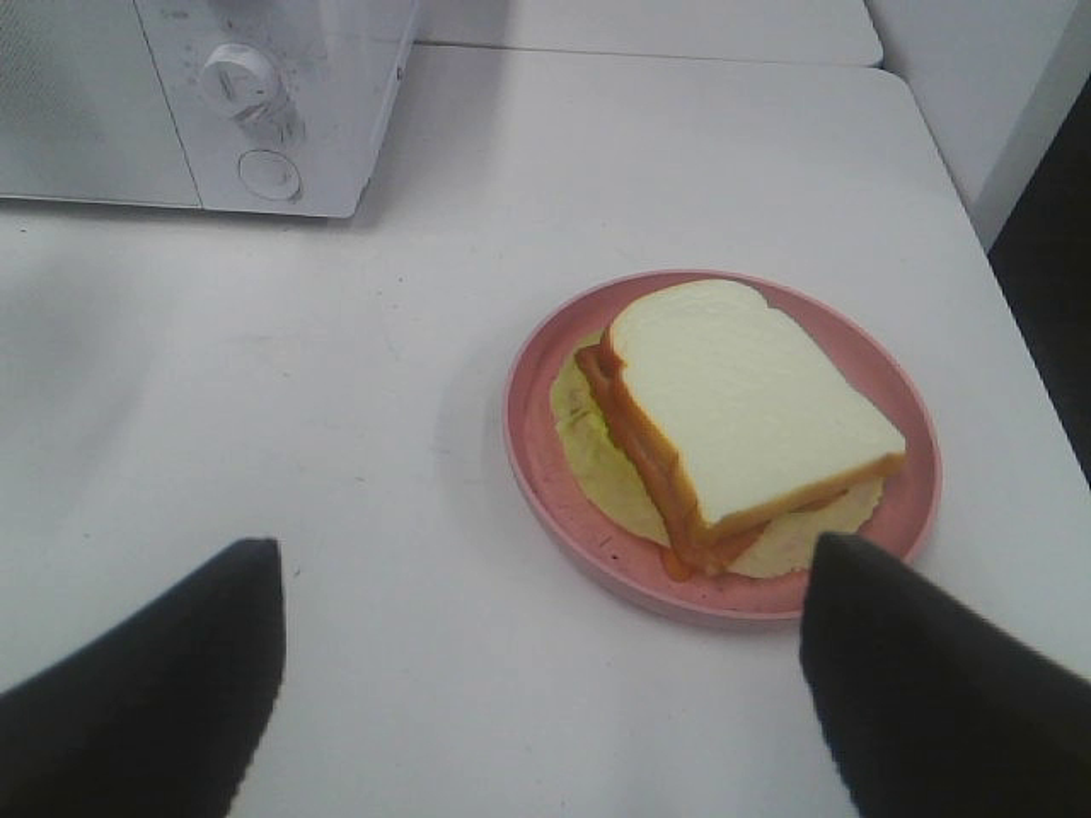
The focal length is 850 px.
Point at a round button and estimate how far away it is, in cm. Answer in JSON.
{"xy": [266, 171], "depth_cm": 49.9}
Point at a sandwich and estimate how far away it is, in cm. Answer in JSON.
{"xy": [744, 435], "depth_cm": 37.2}
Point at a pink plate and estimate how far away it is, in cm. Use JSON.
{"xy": [623, 561], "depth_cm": 37.8}
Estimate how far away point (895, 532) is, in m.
0.380
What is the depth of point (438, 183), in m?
0.576
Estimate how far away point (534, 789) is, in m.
0.326
